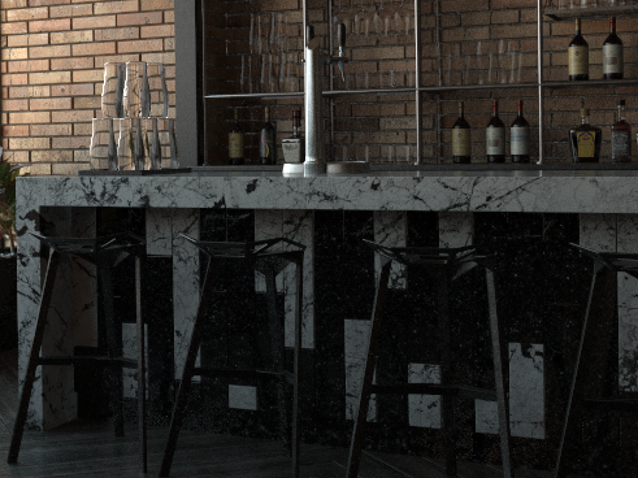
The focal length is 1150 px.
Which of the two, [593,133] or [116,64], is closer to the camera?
[116,64]

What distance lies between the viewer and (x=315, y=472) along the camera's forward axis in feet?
11.8

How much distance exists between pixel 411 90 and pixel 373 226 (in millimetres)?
1878

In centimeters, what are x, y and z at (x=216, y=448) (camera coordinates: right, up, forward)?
(-34, -69, 386)

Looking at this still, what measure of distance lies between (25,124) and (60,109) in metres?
0.25

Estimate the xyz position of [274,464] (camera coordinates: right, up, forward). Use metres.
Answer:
(-0.14, -0.70, 3.68)

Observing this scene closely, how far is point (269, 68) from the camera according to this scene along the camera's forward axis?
5891 millimetres

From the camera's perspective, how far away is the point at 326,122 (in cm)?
600

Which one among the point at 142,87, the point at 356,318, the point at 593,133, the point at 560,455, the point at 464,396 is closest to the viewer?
the point at 560,455

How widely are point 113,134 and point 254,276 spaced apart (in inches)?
31.0

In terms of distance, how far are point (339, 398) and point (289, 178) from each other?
76 centimetres

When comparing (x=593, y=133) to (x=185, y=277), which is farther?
(x=593, y=133)

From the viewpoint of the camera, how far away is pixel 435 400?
3.75m

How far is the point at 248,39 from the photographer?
590cm

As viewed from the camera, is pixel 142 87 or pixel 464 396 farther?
pixel 142 87

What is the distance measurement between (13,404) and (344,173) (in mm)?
1627

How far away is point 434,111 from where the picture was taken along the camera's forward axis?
5.75 metres

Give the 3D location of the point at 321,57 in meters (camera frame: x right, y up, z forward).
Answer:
(0.01, 0.62, 3.96)

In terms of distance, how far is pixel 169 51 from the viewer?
19.5 ft

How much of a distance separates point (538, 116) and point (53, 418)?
2830mm

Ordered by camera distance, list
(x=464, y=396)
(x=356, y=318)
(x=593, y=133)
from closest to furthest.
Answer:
(x=464, y=396), (x=356, y=318), (x=593, y=133)

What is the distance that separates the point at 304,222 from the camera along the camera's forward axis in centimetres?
385

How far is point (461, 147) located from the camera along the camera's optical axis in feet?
18.3
